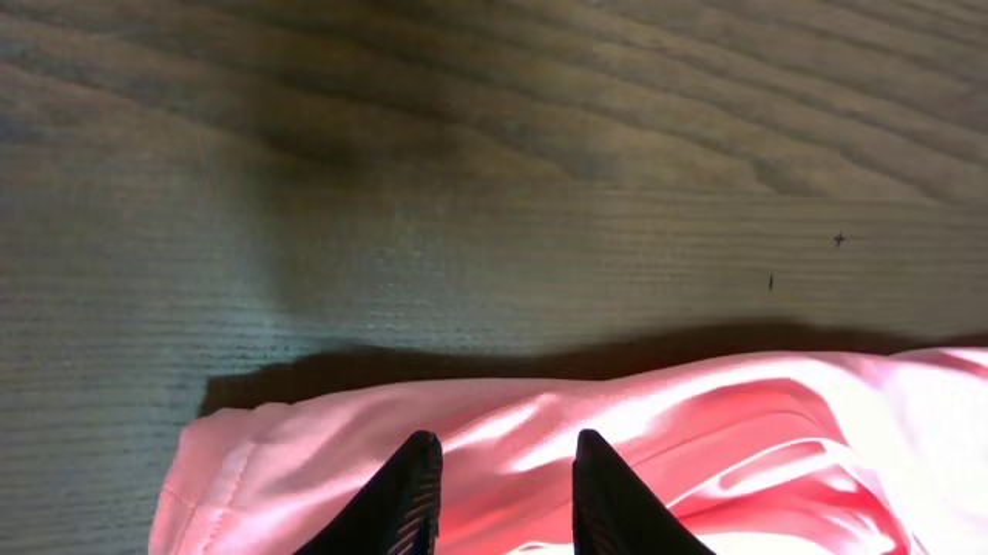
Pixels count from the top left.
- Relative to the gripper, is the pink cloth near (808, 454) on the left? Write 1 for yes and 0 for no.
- 0
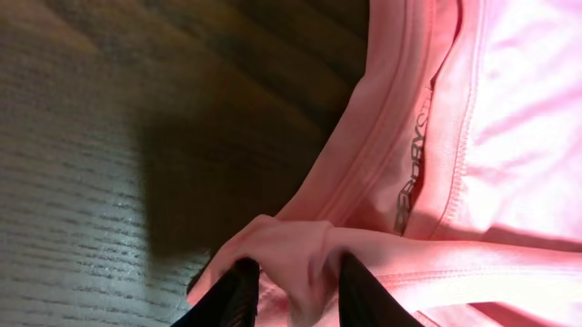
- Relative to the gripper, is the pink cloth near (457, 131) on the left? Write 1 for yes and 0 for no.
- 0
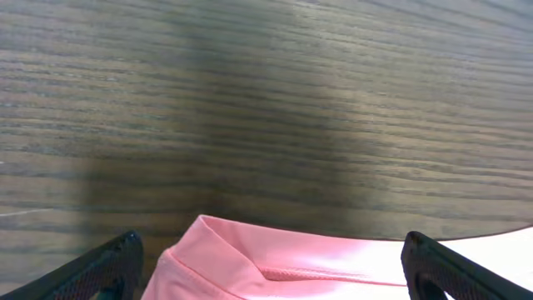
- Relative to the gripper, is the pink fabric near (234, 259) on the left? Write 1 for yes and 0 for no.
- 1
